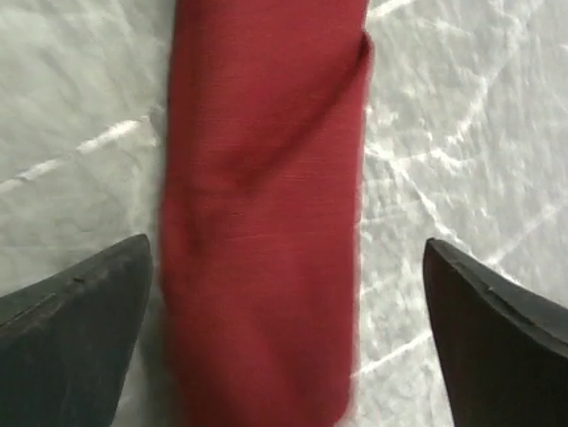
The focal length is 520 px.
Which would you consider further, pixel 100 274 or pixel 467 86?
pixel 467 86

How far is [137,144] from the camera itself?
0.168 meters

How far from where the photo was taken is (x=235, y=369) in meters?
0.164

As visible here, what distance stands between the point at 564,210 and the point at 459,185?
0.759 ft

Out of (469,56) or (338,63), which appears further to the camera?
(469,56)

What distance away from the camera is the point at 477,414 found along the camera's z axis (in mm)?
104

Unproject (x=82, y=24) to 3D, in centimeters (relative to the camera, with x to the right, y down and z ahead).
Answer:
(-6.0, -5.6, 15.2)

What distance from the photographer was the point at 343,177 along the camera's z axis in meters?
0.192

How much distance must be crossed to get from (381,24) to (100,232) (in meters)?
0.180

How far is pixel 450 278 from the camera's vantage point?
12.2cm

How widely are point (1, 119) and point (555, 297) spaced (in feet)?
1.625

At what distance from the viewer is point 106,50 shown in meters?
0.158

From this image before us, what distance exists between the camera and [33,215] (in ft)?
0.479

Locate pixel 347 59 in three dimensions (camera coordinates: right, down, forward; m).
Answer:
(0.024, -0.057, 0.190)

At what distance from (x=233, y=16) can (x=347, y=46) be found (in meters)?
0.046

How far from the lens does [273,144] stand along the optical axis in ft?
0.572

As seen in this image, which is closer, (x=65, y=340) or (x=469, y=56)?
(x=65, y=340)

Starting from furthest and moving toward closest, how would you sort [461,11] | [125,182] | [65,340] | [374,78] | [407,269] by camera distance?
[461,11] → [407,269] → [374,78] → [125,182] → [65,340]

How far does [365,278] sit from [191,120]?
13.5 centimetres

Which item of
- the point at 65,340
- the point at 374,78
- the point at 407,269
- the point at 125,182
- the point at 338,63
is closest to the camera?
the point at 65,340

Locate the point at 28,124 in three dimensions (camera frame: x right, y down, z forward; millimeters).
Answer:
(-70, -25, 144)

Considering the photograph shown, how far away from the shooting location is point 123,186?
16.5 cm

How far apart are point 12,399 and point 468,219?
310mm
